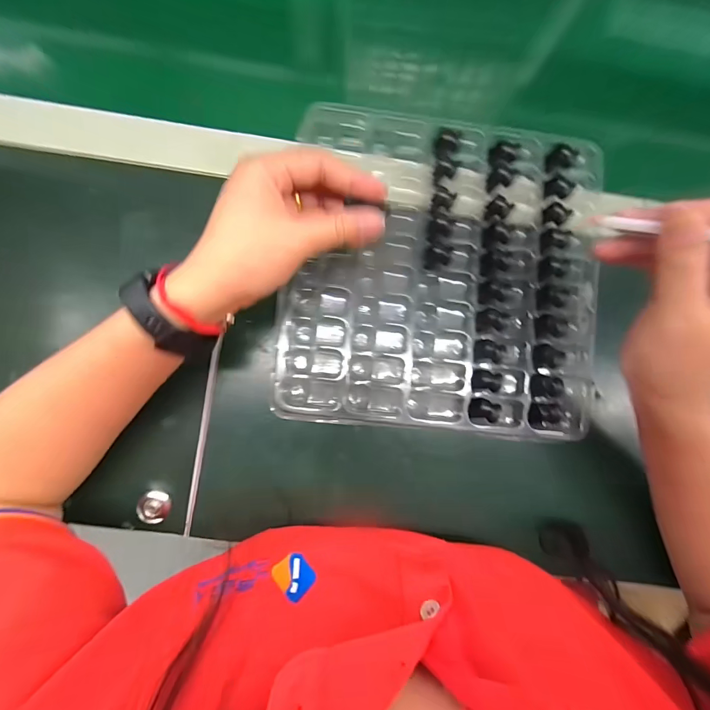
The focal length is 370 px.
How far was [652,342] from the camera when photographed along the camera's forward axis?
21.5 centimetres

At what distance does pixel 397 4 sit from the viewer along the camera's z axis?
1.483ft

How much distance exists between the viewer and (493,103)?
0.510 meters

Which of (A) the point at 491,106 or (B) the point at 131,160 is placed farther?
(A) the point at 491,106

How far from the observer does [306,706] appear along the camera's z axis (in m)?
0.139

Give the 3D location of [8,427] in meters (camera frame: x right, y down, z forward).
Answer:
(-0.209, 0.044, 0.222)

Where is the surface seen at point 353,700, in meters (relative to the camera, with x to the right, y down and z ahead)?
(-0.001, 0.138, 0.147)

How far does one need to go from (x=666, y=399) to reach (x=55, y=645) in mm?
343

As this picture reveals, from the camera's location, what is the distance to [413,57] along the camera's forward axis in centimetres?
47.3

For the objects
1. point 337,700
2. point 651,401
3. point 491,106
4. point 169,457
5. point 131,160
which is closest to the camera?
point 337,700

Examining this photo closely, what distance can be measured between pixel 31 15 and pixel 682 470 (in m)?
1.139

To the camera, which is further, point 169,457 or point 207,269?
point 169,457

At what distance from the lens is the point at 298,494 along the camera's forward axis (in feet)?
1.010

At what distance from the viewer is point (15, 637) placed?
16.4cm

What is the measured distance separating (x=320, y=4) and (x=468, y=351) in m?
0.517

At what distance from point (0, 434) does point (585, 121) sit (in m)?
1.132

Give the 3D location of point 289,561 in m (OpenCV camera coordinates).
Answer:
(-0.040, 0.127, 0.227)

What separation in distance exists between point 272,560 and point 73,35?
1.015 metres

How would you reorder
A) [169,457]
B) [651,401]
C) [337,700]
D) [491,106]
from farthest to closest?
[491,106] > [169,457] > [651,401] > [337,700]

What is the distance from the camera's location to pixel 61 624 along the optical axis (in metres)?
0.175

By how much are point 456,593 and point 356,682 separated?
0.294ft

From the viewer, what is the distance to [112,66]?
0.778 metres

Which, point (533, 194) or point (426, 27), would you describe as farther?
point (426, 27)
